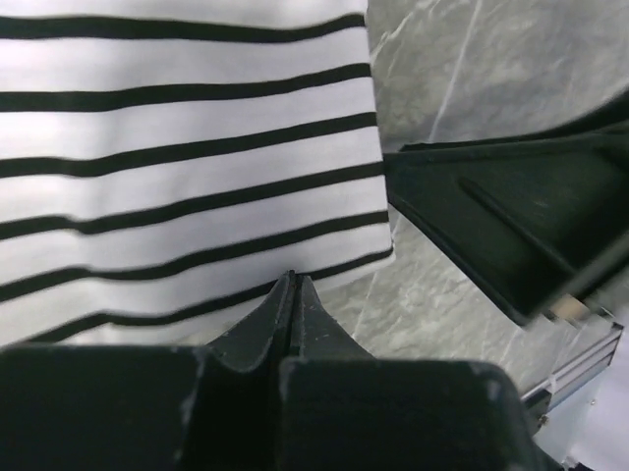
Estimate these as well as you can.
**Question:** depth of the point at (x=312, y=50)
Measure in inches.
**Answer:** Around 5.4in.

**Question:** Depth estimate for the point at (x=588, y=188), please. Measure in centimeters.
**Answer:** Depth: 12.1cm.

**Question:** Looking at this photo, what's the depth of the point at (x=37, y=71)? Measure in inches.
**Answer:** 4.1in or so.

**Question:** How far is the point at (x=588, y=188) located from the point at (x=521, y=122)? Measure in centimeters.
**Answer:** approx 16.4cm

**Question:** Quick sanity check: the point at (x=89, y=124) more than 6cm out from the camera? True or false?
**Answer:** true

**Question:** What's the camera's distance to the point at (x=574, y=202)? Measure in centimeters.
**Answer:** Estimated at 12.3cm.

